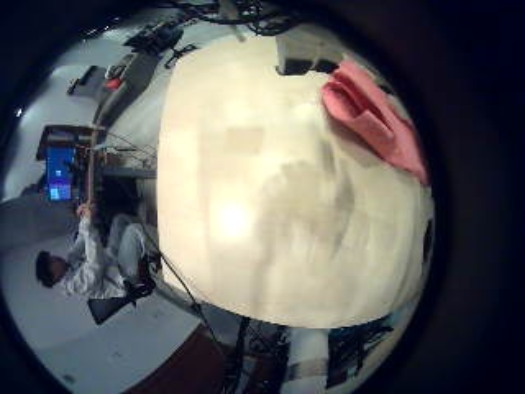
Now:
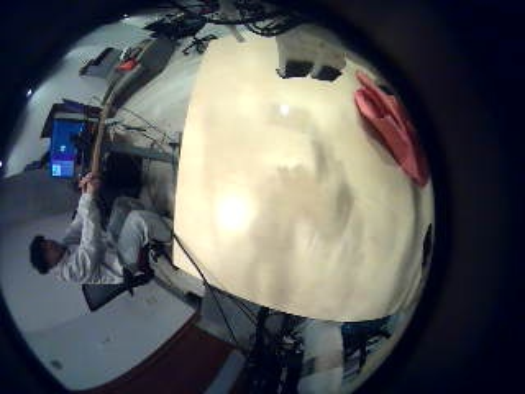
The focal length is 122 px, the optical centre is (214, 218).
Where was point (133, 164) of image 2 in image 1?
[128, 183]
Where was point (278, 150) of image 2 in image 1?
[232, 176]
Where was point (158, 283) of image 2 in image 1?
[160, 294]
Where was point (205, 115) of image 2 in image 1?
[172, 147]
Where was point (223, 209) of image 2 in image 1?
[194, 232]
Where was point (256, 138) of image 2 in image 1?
[213, 167]
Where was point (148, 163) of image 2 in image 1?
[141, 181]
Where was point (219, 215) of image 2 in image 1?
[191, 238]
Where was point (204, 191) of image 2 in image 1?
[177, 217]
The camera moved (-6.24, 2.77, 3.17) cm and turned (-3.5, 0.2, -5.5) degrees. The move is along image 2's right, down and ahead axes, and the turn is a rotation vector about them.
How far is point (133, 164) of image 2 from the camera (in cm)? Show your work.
Match in image 1: (128, 183)
Lens distortion: too large to triangulate
Estimated depth: about 145.6 cm
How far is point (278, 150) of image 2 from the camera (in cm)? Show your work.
Match in image 1: (232, 176)
Lens distortion: too large to triangulate
Estimated depth: about 16.3 cm
